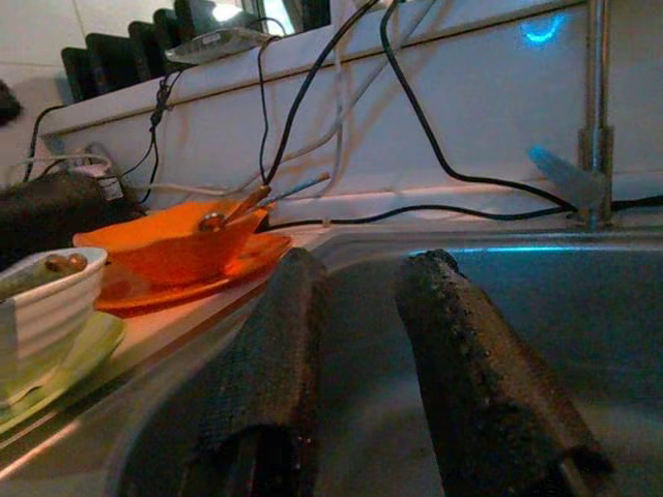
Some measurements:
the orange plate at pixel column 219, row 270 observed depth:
0.430 meters
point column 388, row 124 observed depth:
0.498 meters
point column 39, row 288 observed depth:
0.222 meters
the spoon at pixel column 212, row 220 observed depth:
0.378 meters
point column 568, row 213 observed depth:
0.414 meters
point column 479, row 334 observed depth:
0.066 meters
